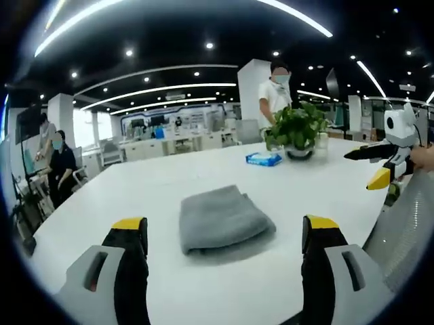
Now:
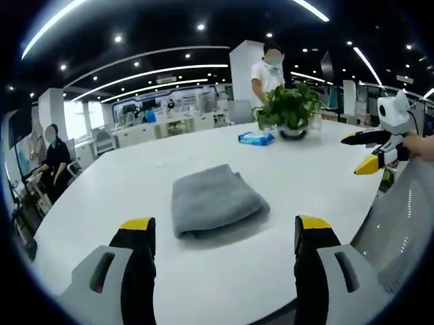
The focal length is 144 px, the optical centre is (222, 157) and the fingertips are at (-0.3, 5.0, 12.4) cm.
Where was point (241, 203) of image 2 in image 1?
[248, 223]
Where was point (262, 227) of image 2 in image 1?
[268, 246]
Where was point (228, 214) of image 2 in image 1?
[235, 234]
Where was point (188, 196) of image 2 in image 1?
[195, 215]
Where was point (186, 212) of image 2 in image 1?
[193, 231]
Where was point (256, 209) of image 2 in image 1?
[262, 229]
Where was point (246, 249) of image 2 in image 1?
[252, 268]
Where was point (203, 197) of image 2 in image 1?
[211, 216]
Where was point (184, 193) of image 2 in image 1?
[191, 211]
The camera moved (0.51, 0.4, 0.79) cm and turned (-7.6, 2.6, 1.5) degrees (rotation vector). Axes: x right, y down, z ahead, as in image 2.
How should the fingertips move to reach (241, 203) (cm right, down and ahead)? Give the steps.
In image 1: (248, 223)
Lens distortion: small
With the camera's turn undone = (248, 223) rotated by (7.6, -2.6, -1.5) degrees = (242, 200)
Shift in y = 200 - 203 = -3 px, too small to triangulate
Depth by eye: about 23.9 cm
Right of the camera: about 3.3 cm
Down from the camera: about 7.9 cm
From the fingertips = (right, down, depth) - fingertips = (3.3, 7.9, 23.9) - (-0.3, 5.0, 12.4) = (3.6, 2.9, 11.5) cm
Would the fingertips close on that exact spot? no
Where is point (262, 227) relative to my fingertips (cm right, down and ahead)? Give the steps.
In image 1: (268, 246)
Lens distortion: too large to triangulate
Depth by eye: about 23.5 cm
Right of the camera: about 7.3 cm
Down from the camera: about 12.7 cm
From the fingertips = (right, down, depth) - fingertips = (7.3, 12.7, 23.5) - (-0.3, 5.0, 12.4) = (7.6, 7.7, 11.1) cm
Would the fingertips close on that exact spot? no
